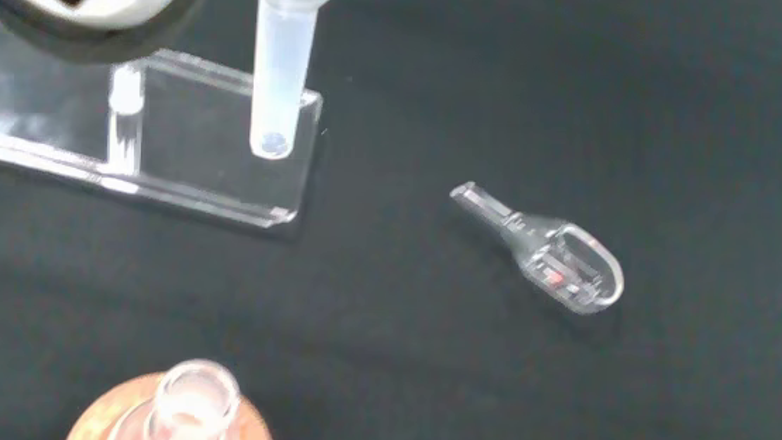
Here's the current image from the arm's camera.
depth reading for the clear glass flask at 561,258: 18.3 inches.
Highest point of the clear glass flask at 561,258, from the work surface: 1.0 inches.
